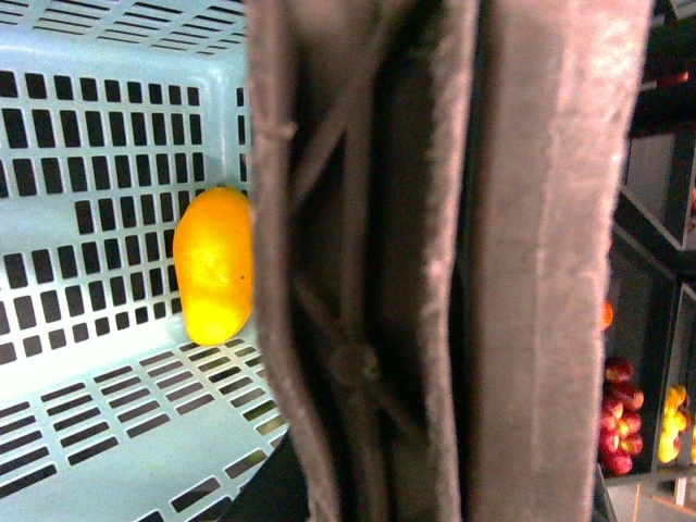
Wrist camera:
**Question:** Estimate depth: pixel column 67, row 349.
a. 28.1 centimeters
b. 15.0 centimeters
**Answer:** a. 28.1 centimeters

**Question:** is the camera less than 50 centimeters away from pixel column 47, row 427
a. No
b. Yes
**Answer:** b. Yes

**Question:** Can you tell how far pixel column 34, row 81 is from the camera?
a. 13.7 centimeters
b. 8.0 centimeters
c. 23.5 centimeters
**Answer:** c. 23.5 centimeters

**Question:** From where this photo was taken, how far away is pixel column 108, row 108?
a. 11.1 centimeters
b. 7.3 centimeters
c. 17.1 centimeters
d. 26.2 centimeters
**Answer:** d. 26.2 centimeters

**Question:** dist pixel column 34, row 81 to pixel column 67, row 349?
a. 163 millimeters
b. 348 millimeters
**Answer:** a. 163 millimeters

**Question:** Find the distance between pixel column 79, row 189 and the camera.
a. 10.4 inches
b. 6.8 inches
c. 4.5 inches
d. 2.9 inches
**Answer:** a. 10.4 inches

